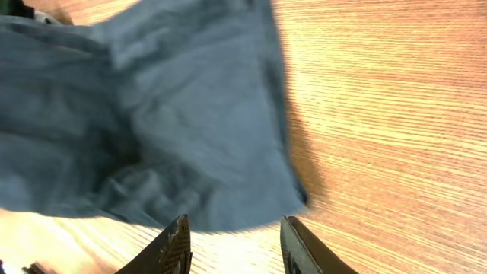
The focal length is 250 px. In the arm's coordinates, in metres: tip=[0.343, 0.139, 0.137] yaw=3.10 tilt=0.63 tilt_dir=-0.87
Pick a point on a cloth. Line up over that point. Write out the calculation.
Cloth: at (144, 139)
Spot straight below the gripper: (312, 176)
Offset right in the picture ≈ -0.220 m
Offset up in the picture ≈ 0.034 m
Picture right, in the arm's axes = (cos(yaw), sin(yaw)) = (cos(3.10), sin(3.10)) = (-0.999, 0.042)
Picture up, in the arm's axes = (-sin(yaw), cos(yaw)) = (-0.042, -0.999)
Move = offset right × picture right + offset up × picture up = -0.220 × (-0.999, 0.042) + 0.034 × (-0.042, -0.999) = (0.218, -0.043) m
New position = tip + move = (0.343, 0.139) + (0.218, -0.043) = (0.561, 0.096) m
Length of the move = √(0.218² + (-0.043)²) = 0.222 m
Lined up before the move (within 0.02 m)? 0.222 ≥ 0.02, so no
